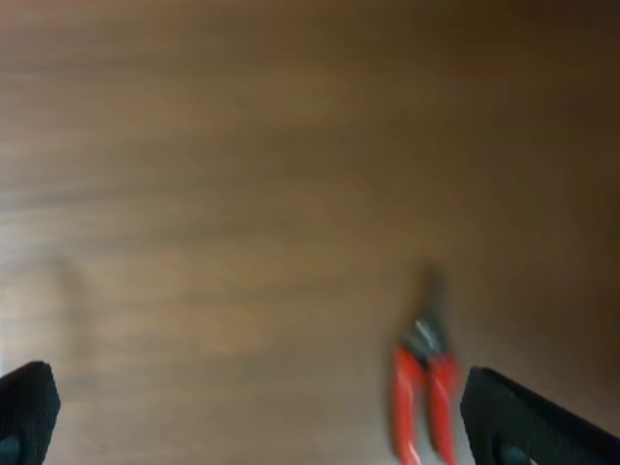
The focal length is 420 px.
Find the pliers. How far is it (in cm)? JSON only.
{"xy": [424, 359], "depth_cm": 36.6}
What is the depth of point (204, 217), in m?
0.377
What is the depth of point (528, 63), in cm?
40.8
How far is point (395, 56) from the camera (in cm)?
40.5
